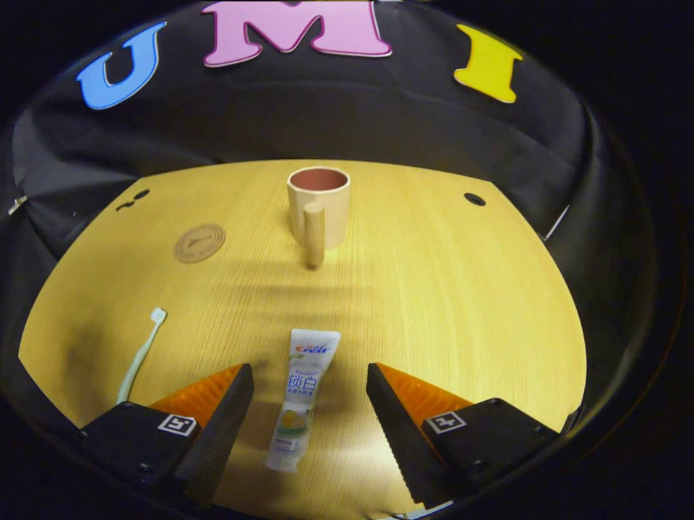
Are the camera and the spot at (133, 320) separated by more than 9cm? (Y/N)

Y

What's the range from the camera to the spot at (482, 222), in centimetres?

41.7cm

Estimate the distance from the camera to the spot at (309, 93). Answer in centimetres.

36.4cm

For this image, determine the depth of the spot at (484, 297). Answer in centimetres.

28.6cm

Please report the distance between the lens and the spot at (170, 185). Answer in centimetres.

47.8cm

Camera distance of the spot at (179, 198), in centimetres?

42.2cm

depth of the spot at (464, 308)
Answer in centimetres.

27.3cm

